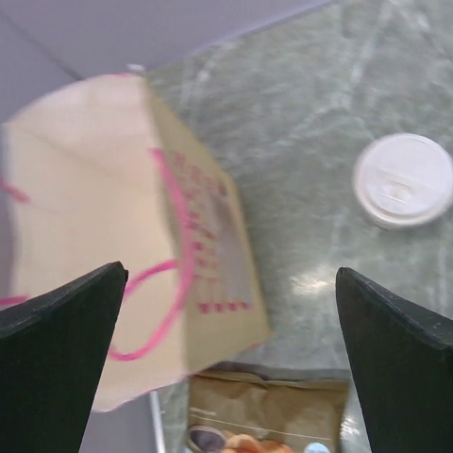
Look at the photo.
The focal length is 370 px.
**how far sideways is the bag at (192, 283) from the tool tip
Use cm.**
3 to the left

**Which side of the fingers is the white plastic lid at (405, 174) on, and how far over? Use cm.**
15 to the right

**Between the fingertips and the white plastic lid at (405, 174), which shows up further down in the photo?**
the fingertips

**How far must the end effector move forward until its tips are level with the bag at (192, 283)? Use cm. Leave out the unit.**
5

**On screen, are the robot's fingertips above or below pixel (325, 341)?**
above

